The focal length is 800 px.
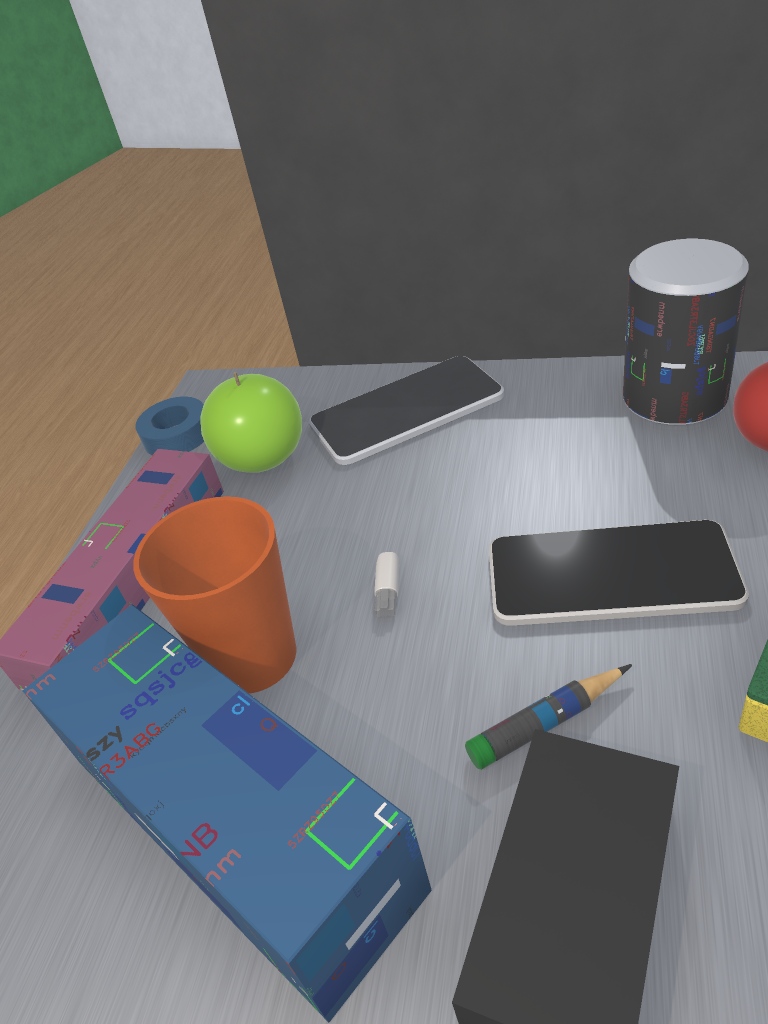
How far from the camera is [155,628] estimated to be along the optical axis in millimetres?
410

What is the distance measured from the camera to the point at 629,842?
32.6cm

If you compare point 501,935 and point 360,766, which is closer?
point 501,935

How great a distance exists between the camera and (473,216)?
2.892ft

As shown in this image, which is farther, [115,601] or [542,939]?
[115,601]

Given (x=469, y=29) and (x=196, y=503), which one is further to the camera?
(x=469, y=29)

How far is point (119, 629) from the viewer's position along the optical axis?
41.4 cm

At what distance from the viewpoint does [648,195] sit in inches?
32.71

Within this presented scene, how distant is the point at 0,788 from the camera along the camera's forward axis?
0.438m

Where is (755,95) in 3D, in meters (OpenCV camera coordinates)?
(0.350, -0.393, 0.750)

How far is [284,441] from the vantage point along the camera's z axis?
1.899ft

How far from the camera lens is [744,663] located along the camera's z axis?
1.381 ft

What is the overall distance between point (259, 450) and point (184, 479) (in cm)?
5.7

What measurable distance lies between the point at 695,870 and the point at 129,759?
255mm

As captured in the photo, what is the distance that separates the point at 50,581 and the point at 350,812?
278mm

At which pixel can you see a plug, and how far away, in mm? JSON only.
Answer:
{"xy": [386, 584], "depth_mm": 488}

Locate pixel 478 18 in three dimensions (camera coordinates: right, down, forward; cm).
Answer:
(8.9, -46.6, 75.0)

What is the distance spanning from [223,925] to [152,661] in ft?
0.414

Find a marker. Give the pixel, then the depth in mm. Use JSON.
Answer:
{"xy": [538, 718], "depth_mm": 400}
